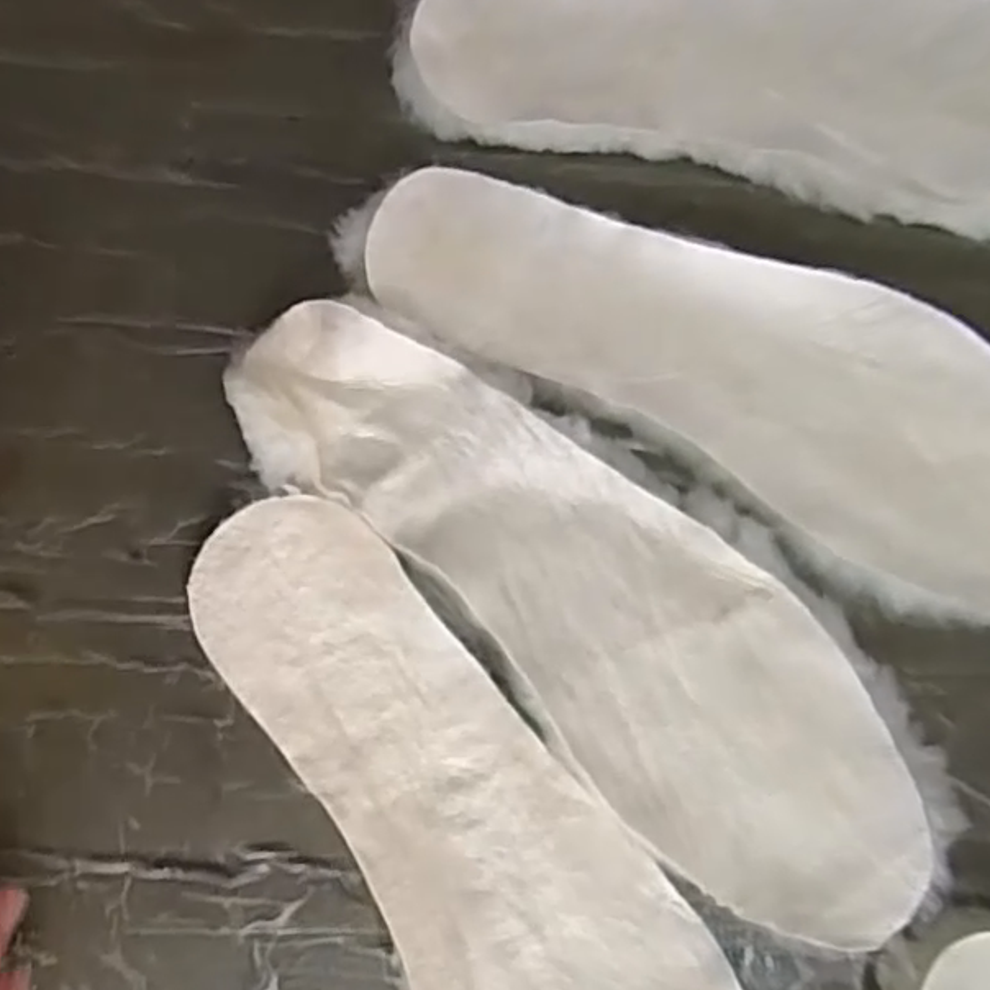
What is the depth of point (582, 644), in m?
0.304
